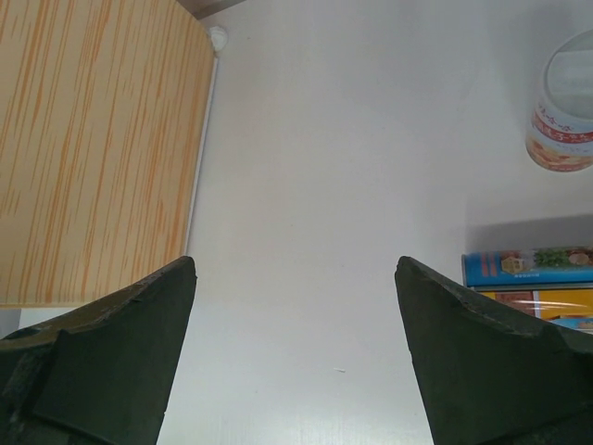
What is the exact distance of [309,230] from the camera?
1.442 ft

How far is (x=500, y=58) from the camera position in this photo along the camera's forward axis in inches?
14.64

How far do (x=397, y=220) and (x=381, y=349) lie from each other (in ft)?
0.452

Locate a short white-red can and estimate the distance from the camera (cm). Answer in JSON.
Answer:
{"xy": [565, 111], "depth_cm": 23.7}

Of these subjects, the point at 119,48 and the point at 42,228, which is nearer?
the point at 42,228

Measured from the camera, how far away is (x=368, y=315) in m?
0.391

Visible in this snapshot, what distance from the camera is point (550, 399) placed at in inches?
2.39

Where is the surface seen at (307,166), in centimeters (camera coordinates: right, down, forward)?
(1.0, -7.0, 45.5)

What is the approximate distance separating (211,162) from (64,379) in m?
0.484

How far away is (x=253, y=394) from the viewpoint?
43.7 cm

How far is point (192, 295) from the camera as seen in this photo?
146mm

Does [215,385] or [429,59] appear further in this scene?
[215,385]

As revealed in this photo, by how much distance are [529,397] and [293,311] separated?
377 millimetres

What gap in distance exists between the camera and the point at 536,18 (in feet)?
1.191

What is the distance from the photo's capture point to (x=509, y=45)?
37.0 cm

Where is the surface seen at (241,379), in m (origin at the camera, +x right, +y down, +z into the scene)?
(-0.072, 0.195, 0.448)

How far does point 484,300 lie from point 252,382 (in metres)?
0.399
